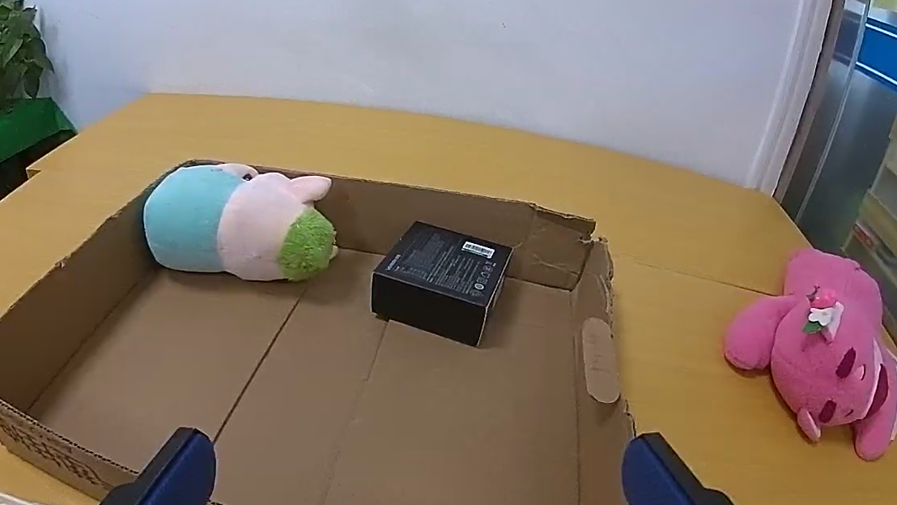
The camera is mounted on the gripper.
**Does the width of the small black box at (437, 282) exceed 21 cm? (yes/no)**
no

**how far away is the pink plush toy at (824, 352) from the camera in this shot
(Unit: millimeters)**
339 mm

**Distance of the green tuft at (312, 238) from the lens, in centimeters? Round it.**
42 cm

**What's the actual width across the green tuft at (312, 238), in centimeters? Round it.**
4 cm

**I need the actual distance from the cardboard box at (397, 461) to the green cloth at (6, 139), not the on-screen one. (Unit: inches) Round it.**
48 in

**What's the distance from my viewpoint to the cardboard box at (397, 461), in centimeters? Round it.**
33 cm

